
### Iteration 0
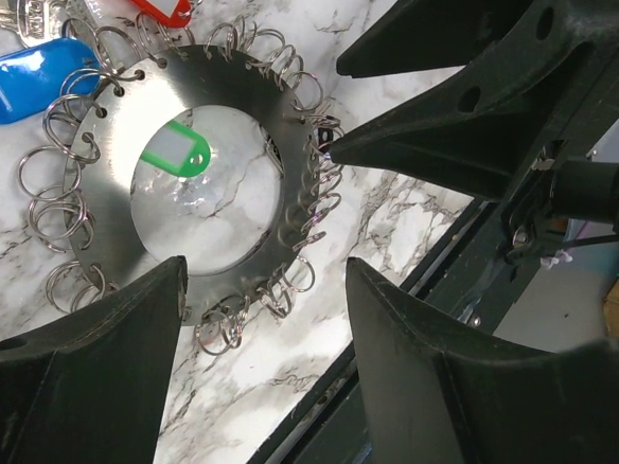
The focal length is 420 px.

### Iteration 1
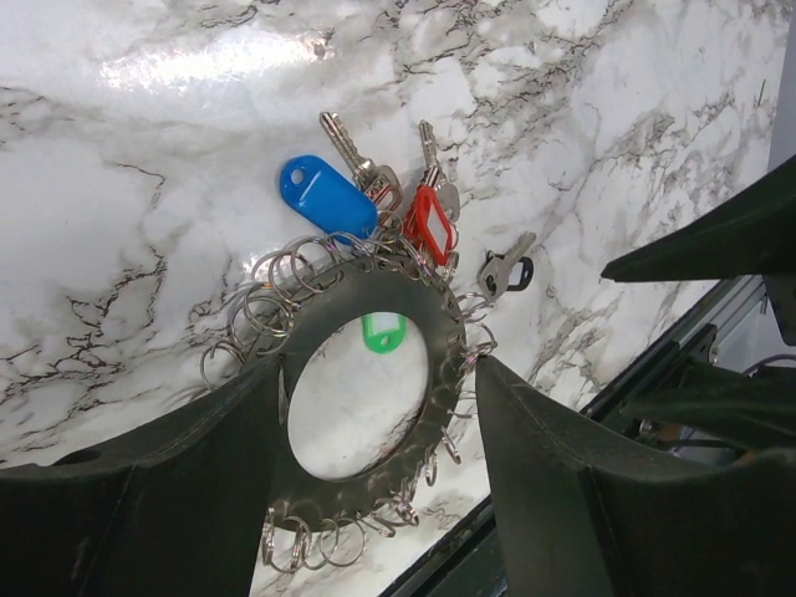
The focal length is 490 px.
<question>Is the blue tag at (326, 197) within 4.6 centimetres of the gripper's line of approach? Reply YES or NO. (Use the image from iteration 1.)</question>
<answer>YES</answer>
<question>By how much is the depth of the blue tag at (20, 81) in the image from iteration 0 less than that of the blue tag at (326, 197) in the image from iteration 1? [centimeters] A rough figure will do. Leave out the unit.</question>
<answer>4</answer>
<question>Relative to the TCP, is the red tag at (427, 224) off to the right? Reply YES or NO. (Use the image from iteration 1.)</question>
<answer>YES</answer>
